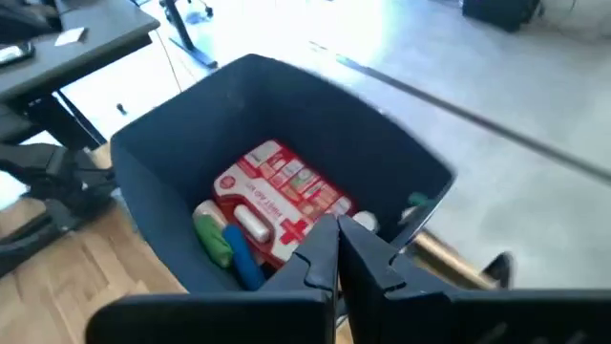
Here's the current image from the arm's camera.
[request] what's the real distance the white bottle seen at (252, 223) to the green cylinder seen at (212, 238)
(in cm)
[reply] Around 7.0 cm.
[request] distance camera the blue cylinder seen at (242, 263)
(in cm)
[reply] Around 47.8 cm.
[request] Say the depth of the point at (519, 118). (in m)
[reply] Around 1.799 m.
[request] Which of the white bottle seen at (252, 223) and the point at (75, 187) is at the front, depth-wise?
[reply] The white bottle seen at (252, 223).
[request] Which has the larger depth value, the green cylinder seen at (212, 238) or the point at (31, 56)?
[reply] The point at (31, 56).
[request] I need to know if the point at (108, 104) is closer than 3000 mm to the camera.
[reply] Yes.
